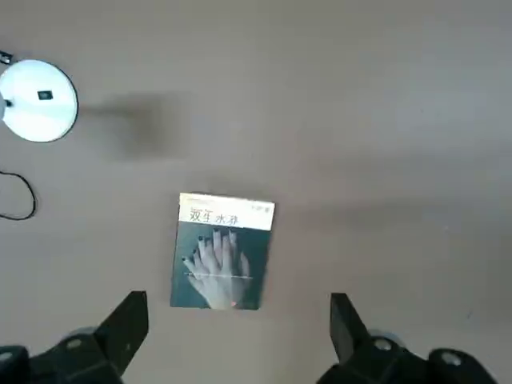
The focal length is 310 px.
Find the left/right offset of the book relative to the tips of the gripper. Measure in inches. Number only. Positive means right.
-2.4

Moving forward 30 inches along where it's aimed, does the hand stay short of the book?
No

